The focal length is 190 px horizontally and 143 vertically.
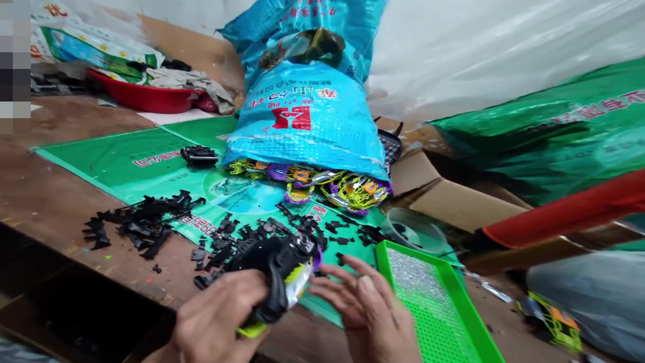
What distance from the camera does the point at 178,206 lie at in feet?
0.956

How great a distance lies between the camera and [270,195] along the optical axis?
0.469m

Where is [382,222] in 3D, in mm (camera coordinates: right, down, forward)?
(150, 146, 571)

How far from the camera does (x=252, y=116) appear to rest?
54.3 cm

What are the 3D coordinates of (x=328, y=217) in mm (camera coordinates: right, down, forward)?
(10, 117, 494)

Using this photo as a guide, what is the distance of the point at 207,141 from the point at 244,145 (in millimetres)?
249

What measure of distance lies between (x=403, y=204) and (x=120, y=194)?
0.662 m

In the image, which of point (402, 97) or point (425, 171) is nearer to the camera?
point (425, 171)

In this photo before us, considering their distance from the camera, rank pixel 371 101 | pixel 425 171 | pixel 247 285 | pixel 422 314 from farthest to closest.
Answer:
pixel 371 101
pixel 425 171
pixel 422 314
pixel 247 285

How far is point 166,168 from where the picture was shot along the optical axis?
1.273 feet

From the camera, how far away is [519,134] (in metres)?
0.592

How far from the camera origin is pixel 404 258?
1.527ft

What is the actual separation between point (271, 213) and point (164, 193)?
237 millimetres

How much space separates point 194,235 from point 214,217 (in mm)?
63

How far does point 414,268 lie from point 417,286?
47mm

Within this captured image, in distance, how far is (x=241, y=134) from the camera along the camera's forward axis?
472mm

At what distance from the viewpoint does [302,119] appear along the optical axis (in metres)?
0.486

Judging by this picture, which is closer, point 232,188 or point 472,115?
point 232,188

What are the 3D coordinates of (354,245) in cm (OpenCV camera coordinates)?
(6.5, 18.6, 44.9)

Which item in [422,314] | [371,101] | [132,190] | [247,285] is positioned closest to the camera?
[247,285]

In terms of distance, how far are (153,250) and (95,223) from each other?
115 mm

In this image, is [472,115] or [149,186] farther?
[472,115]

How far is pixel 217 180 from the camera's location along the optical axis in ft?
1.413
